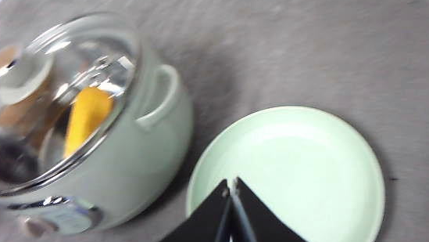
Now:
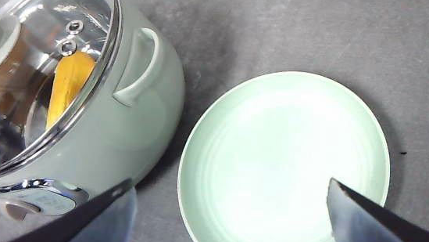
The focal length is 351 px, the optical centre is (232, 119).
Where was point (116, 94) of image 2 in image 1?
[137, 120]
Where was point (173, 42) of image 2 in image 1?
[183, 80]
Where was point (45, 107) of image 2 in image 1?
[62, 134]
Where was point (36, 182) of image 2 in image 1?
[58, 200]
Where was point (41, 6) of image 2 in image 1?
[68, 45]
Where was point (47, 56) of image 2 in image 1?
[65, 89]
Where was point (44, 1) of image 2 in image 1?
[70, 40]
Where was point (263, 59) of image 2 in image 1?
[265, 96]
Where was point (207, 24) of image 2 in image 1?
[212, 66]
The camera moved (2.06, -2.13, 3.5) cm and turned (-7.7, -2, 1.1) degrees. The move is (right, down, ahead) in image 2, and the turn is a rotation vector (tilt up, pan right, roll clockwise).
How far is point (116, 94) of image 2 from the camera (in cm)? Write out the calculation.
Match in image 1: (137, 120)
Lens distortion: small
Corrected for the turn = (137, 120) rotated by (7.7, 2, -1.1) degrees = (149, 74)
Parallax in x = 149 - 116 = 33 px
Pixels from centre = 149 - 232 = -83 px
Depth = (focal length × move right - pixels from centre × move ahead) / parallax = (351 × 2.06 - (-83) × 3.5) / 33 = (723.06 - (-290.5)) / 33 = 1013.56 / 33 = 30.7 cm
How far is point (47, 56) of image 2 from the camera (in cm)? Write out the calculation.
Match in image 1: (65, 89)
Lens distortion: small
Corrected for the turn = (65, 89) rotated by (7.7, 2, -1.1) degrees = (76, 45)
Parallax in x = 76 - 47 = 29 px
Pixels from centre = 76 - 232 = -156 px
Depth = (focal length × move right - pixels from centre × move ahead) / parallax = (351 × 2.06 - (-156) × 3.5) / 29 = (723.06 - (-546)) / 29 = 1269.06 / 29 = 43.8 cm
